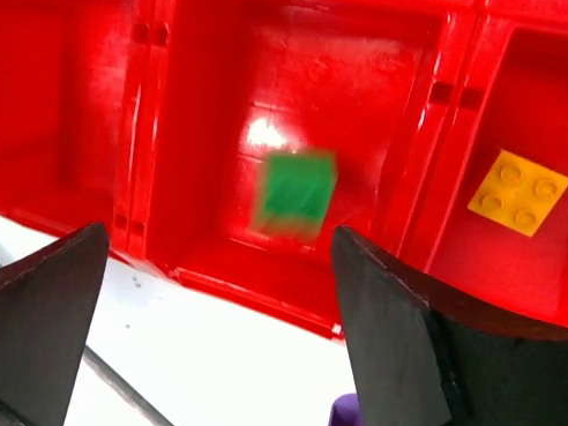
Query: Which side of the yellow brick located at (518, 193) do I nudge, left or right, so it ends up farther from the middle of the image?
Result: left
Query: Is a right pan the correct fix for the yellow brick located at (518, 193) being off-centre?
Result: yes
